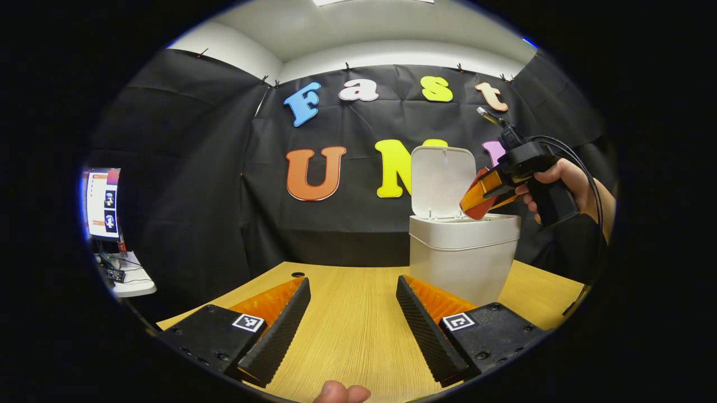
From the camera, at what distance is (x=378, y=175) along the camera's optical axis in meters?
0.749

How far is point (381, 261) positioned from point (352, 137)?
0.642 m

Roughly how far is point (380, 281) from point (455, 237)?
40.3cm

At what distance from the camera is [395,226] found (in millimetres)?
719

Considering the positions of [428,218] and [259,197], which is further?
[259,197]

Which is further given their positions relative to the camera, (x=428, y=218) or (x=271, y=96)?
(x=271, y=96)

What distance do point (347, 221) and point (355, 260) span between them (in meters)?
0.196

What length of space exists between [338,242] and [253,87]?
3.773 ft

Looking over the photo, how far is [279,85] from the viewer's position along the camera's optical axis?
811mm

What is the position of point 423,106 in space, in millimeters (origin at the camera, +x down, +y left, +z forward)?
(-565, -337, 729)

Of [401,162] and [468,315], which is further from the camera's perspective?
[401,162]

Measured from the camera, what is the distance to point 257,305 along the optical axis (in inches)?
3.36

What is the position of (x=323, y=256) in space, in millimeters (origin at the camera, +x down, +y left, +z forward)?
(256, 144, 748)

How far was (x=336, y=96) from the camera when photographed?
78.6 centimetres

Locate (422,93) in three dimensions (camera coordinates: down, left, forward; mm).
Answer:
(-668, -347, 725)

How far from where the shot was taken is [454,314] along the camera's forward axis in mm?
75

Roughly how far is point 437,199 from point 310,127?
71.9 centimetres

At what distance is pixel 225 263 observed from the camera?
0.615 meters

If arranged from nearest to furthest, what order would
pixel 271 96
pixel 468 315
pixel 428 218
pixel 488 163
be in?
pixel 468 315, pixel 428 218, pixel 488 163, pixel 271 96

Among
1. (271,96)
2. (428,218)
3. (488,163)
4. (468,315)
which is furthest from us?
(271,96)

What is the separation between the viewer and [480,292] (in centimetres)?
21.9

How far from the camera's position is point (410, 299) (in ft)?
0.354

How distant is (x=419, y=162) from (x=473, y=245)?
0.256 m
